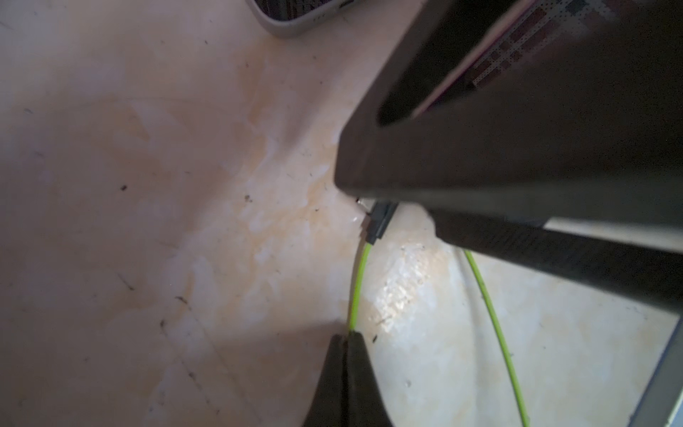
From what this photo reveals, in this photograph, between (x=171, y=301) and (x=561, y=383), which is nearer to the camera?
(x=171, y=301)

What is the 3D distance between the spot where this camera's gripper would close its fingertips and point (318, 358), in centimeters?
1.2

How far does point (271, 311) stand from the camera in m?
0.095

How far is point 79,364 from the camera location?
0.085 meters

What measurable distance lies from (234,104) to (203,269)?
0.062 m

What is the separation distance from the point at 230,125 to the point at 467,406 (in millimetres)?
150

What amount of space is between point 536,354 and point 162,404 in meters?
0.159

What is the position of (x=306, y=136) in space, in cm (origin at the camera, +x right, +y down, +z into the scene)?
(-1.6, -2.9, 9.9)

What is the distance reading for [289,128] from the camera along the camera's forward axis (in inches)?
3.84

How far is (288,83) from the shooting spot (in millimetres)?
98

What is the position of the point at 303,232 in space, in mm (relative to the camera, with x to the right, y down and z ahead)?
(-17, 8, 98)

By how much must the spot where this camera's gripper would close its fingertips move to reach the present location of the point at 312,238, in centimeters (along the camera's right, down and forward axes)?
(-1.3, -4.0, 0.3)

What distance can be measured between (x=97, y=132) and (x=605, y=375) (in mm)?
243

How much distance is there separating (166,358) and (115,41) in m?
0.112

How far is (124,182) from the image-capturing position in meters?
0.089

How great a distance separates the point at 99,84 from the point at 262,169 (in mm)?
65

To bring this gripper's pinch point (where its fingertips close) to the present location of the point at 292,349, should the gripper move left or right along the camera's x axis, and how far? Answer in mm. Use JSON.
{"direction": "left", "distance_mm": 21}

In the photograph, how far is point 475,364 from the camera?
10.7cm

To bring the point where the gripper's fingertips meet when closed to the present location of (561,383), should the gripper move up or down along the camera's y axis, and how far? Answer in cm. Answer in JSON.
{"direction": "down", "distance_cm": 2.6}

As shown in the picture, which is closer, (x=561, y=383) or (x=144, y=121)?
(x=144, y=121)

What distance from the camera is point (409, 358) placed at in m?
0.103

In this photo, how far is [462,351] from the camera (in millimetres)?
106

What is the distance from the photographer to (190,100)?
0.093 m

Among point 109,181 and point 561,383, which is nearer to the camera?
point 109,181

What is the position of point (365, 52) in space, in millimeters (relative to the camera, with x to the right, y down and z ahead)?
(9, -64, 103)
